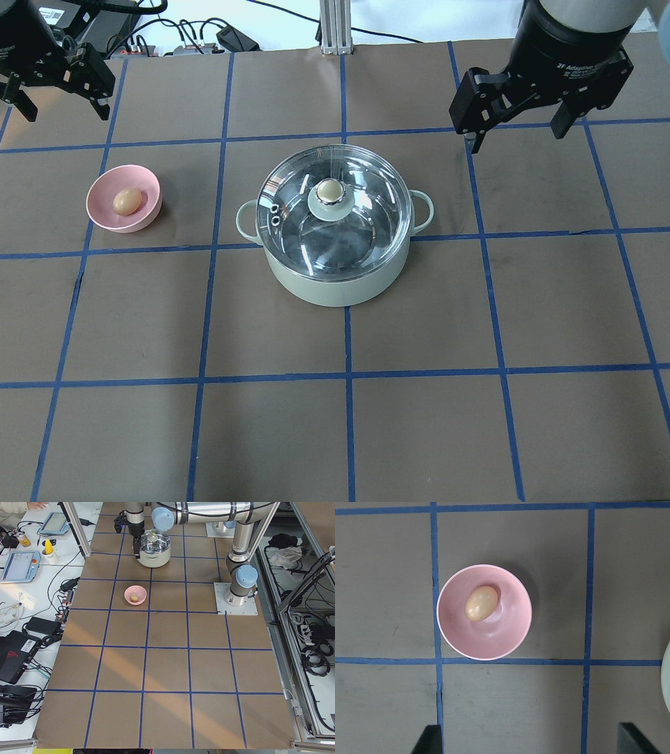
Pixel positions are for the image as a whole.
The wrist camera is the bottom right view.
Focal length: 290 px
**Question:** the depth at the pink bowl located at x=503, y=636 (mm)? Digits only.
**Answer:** 443

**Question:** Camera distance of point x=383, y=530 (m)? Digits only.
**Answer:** 0.452

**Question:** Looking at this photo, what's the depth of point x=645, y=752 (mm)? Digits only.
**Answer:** 116

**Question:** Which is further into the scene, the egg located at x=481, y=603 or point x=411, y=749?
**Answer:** point x=411, y=749

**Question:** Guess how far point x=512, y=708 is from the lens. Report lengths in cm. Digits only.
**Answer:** 47.5

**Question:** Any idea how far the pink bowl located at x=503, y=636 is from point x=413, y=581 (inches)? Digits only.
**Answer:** 6.6

